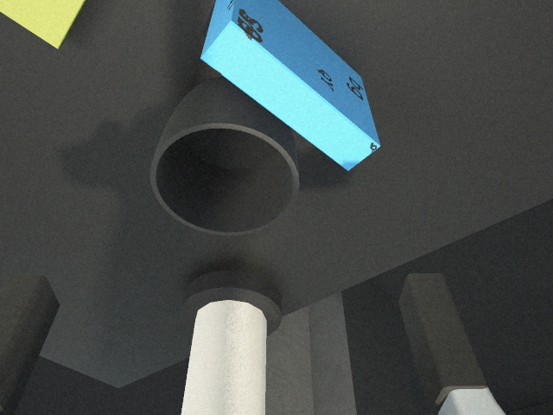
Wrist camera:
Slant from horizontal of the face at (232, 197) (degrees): 85
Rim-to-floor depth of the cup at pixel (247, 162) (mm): 52
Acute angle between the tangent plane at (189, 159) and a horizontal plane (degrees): 79
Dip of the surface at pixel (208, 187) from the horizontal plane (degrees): 83
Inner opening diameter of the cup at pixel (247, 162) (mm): 72
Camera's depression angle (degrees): 46
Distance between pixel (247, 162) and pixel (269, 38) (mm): 114
